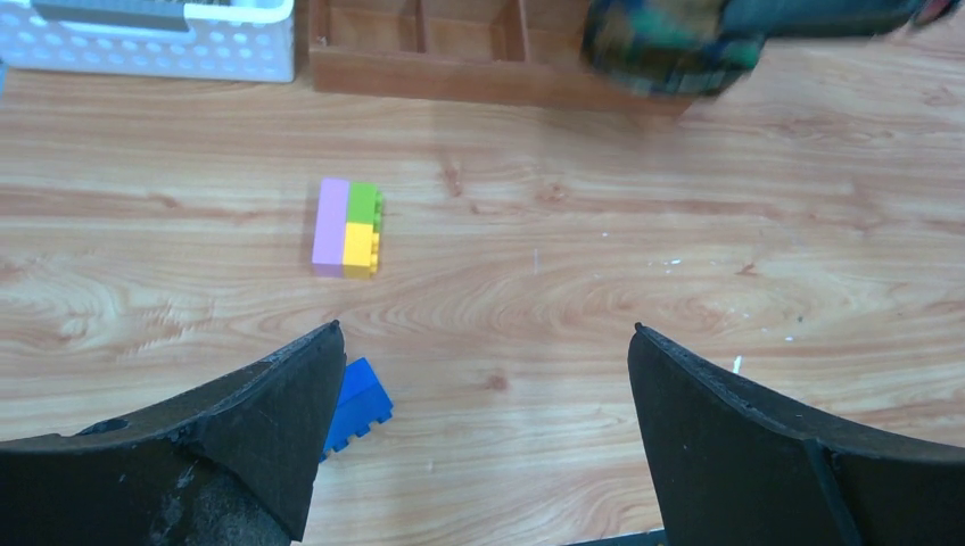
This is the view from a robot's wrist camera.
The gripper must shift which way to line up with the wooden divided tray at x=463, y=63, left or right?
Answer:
That's left.
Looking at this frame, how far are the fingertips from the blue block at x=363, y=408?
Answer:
It measures 192 mm.
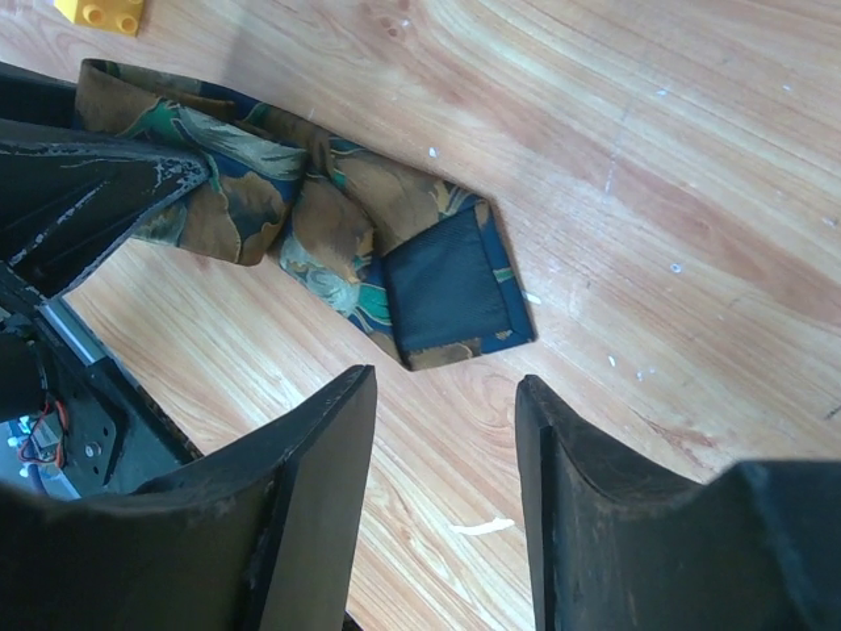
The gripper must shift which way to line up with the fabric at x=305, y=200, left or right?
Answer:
That's left.
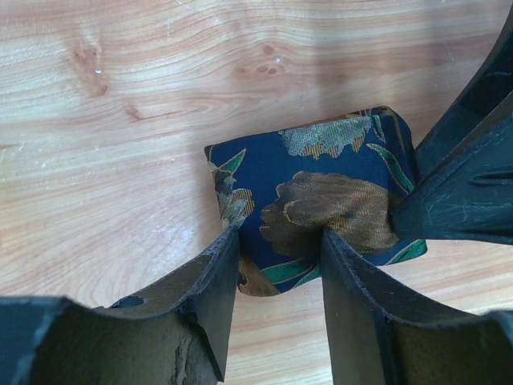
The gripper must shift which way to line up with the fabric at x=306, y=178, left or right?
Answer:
That's right.
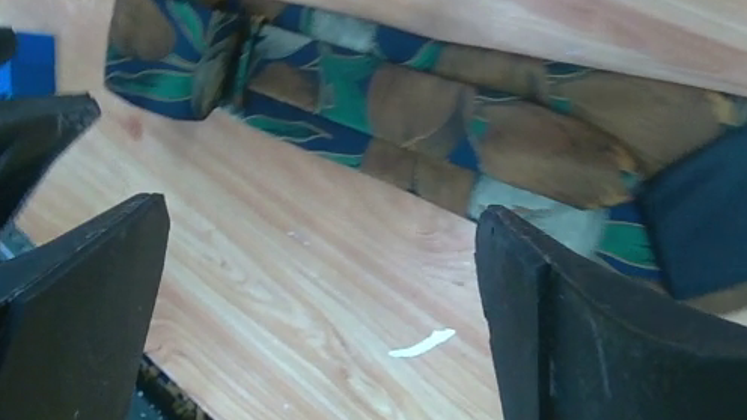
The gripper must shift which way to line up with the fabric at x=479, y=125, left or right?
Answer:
That's right.
